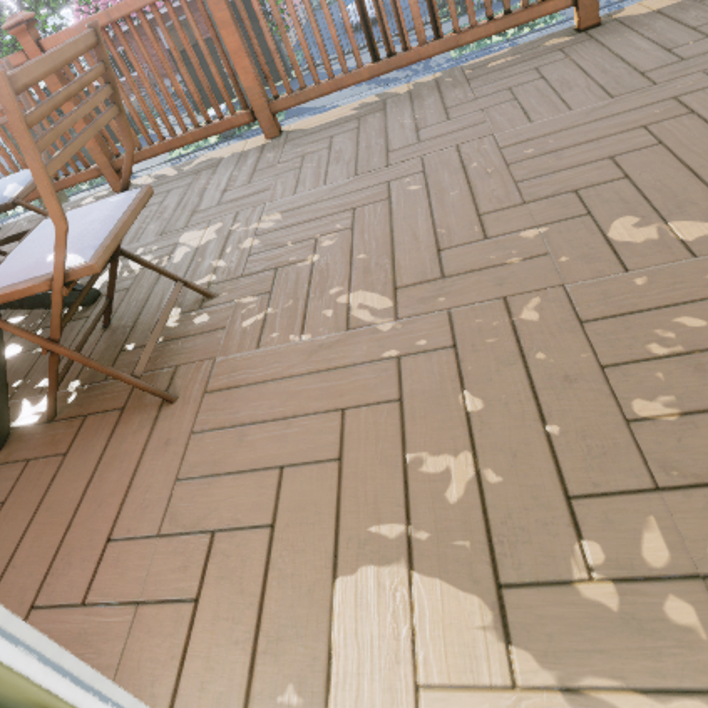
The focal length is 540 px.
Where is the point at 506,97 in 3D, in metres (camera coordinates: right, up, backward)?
(0.66, 1.14, -2.34)

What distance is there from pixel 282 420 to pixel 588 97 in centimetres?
175

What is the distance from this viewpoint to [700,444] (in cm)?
105

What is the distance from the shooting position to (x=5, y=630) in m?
0.47

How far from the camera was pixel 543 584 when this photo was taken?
0.96m

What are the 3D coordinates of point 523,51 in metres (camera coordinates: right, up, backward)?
(0.85, 1.56, -2.68)

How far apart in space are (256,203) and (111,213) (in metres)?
1.03

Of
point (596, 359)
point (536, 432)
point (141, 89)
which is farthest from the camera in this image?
point (141, 89)

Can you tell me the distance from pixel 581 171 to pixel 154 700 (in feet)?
5.84

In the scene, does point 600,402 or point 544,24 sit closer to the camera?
point 600,402

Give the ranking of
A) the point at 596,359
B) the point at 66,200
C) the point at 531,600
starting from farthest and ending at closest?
the point at 66,200
the point at 596,359
the point at 531,600

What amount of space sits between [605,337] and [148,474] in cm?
115

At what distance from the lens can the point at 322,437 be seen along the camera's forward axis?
1.30 metres

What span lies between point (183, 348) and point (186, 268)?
0.55 metres

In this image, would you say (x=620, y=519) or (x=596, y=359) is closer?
(x=620, y=519)

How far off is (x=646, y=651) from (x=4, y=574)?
4.37ft

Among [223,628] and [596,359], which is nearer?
[223,628]

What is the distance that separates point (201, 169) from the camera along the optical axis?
9.83 feet

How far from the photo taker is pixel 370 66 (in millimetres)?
2718

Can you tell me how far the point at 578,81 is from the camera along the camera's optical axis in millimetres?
2230

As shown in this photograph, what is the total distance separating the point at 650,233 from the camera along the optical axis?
57.5 inches

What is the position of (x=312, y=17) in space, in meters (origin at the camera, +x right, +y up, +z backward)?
(-0.22, 1.74, -2.56)

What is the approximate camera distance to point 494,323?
140 cm
